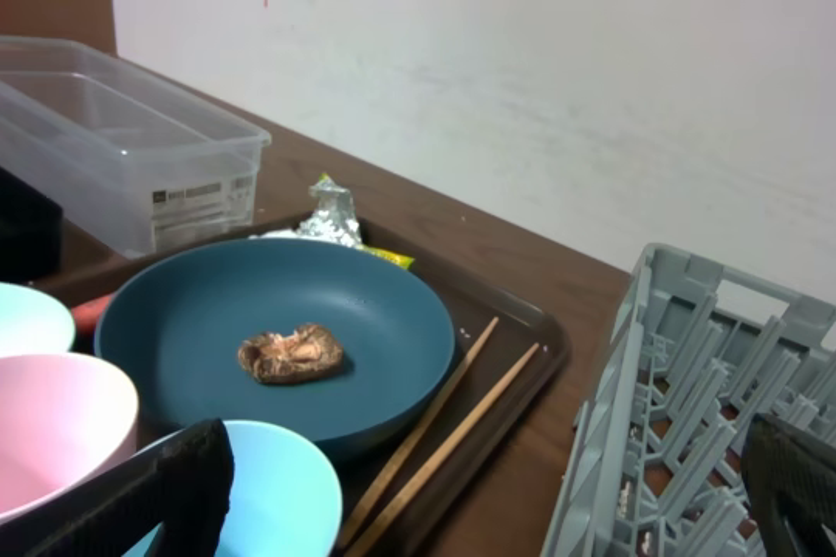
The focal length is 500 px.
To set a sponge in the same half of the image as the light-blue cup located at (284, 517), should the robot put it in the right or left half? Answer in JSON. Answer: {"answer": "left"}
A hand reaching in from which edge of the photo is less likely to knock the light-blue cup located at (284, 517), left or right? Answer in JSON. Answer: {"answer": "right"}
